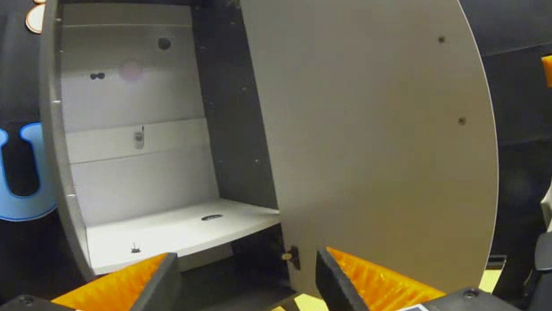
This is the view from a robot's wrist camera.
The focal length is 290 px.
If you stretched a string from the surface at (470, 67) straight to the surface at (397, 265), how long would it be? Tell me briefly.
About 0.307 metres, straight-line.
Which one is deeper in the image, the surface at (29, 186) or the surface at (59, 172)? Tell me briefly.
The surface at (29, 186), by depth.
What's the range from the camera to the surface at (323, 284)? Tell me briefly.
0.138 metres or so.
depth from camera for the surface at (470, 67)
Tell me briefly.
I'd say 0.242 metres.
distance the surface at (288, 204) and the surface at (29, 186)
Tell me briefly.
0.773 metres or so.
